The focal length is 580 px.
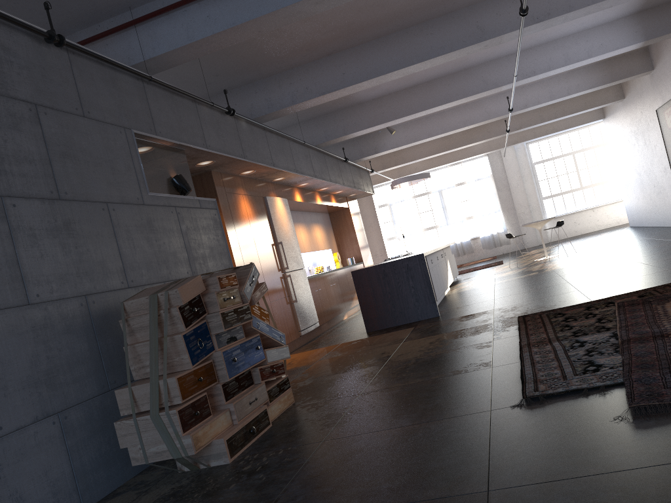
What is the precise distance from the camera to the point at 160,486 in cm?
372

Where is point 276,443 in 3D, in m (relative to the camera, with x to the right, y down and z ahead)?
(-0.58, 1.24, 4.01)

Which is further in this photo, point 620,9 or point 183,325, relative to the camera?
point 620,9

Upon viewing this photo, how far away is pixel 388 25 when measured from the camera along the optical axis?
24.9 ft

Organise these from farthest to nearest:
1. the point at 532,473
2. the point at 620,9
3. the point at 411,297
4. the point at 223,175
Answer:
the point at 620,9 → the point at 411,297 → the point at 223,175 → the point at 532,473

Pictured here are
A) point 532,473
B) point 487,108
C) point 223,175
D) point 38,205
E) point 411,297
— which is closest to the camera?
point 532,473

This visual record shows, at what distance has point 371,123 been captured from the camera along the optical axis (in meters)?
10.9

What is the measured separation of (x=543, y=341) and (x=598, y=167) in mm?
17948

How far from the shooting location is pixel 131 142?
5107mm

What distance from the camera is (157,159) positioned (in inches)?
223

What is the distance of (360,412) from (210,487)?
1.24 meters

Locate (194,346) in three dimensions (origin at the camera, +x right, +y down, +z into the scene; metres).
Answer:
(-1.14, 0.57, 4.02)

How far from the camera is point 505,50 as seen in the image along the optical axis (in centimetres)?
997

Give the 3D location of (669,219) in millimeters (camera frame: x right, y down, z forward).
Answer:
(7491, -1078, 14062)

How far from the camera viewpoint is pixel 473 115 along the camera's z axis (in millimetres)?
13327

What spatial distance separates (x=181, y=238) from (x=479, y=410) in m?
3.32

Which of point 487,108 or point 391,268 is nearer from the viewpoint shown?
point 391,268

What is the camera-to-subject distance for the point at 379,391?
4775mm

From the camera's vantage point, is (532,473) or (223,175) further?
(223,175)

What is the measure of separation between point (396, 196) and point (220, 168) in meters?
15.2

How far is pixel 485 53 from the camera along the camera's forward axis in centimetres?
986

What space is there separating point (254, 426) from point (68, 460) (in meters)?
1.23

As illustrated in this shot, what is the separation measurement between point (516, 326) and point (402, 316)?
109 inches
